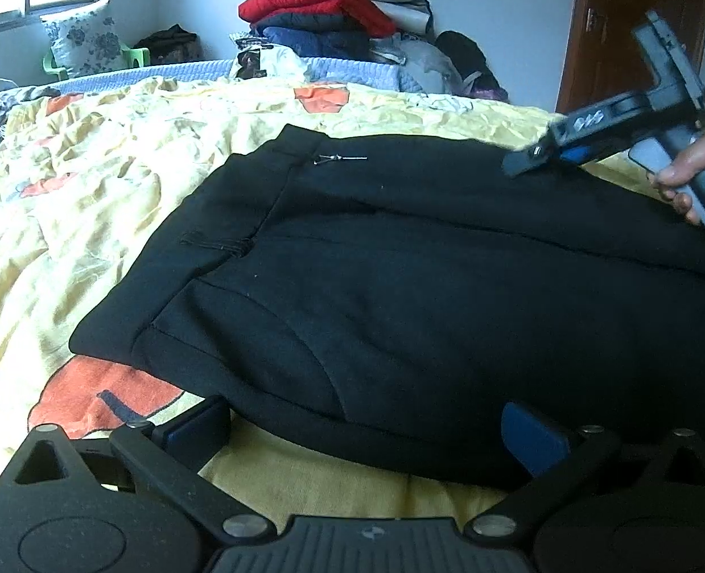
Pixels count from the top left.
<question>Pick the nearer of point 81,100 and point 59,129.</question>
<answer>Point 59,129.</answer>
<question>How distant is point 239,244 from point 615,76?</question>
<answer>About 2589 millimeters.</answer>
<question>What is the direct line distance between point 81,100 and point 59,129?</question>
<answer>About 169 millimeters.</answer>
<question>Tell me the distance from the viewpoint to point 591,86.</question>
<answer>About 1969 millimeters.</answer>
